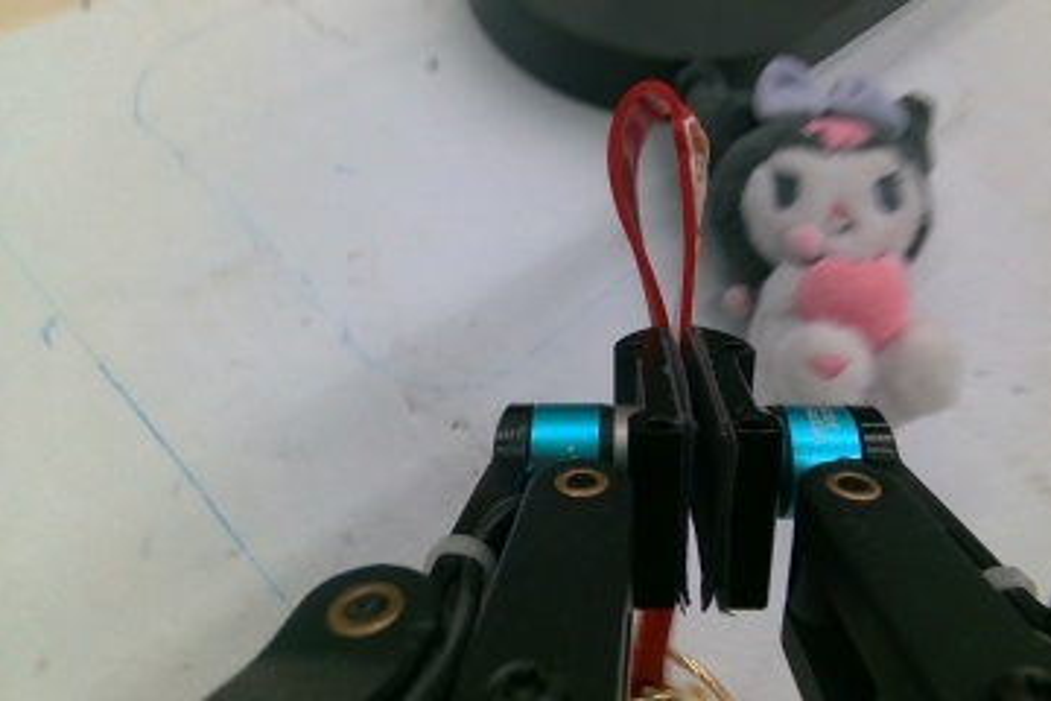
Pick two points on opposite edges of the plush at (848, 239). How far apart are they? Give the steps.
Real span ≈ 6.0 cm
Edge pixels: (723, 254), (929, 230)
Span in pixels = sqrt((929 - 723)^2 + (254 - 230)^2) = 207 px
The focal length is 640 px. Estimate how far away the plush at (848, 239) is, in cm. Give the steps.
Depth = focal length * real span / span in pixels = 640 * 6.0 / 207 = 18.6 cm
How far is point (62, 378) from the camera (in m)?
0.170
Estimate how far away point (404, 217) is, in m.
0.208
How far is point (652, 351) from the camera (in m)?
0.109
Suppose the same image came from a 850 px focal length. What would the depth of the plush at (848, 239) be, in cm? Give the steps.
Depth = focal length * real span / span in pixels = 850 * 6.0 / 207 = 24.6 cm
